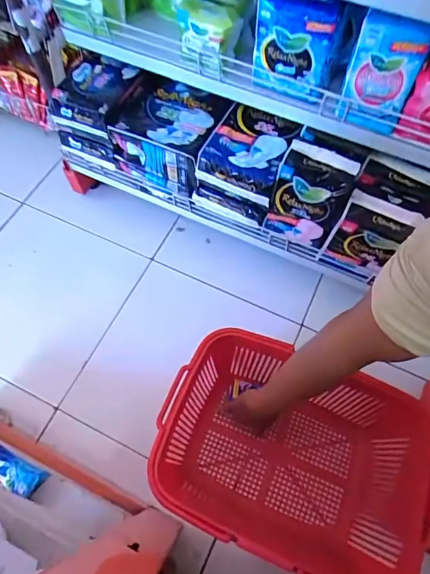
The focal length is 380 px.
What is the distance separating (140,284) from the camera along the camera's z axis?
3.049 feet

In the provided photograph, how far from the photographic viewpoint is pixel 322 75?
59.0 centimetres

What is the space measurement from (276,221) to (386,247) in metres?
0.21

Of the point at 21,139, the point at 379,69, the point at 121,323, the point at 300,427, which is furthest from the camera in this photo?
the point at 21,139

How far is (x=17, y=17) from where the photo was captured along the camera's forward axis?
2.157ft

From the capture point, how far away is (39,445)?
29.70 inches

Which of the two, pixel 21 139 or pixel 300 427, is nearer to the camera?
pixel 300 427

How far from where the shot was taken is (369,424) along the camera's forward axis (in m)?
0.77

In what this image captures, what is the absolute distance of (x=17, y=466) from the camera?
642 mm

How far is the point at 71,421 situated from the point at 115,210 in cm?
51.2

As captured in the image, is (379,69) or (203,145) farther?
(203,145)

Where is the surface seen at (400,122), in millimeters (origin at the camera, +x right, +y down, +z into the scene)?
(287, -254, 591)

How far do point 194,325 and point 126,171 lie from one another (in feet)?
1.26

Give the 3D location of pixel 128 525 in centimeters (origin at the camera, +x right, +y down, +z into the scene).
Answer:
(-14.3, 39.5, 63.5)

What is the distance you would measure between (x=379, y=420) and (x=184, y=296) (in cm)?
50.1

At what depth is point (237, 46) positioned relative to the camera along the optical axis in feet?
2.17

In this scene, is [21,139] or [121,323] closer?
[121,323]

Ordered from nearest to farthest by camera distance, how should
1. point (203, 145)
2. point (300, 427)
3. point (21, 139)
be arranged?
point (203, 145) → point (300, 427) → point (21, 139)

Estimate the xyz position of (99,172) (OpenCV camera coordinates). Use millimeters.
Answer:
(-265, -263, 878)

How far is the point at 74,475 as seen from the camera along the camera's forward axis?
0.69 metres

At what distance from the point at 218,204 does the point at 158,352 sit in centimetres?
37.3

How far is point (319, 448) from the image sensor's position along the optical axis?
0.77 meters

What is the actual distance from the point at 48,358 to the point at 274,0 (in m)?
0.80
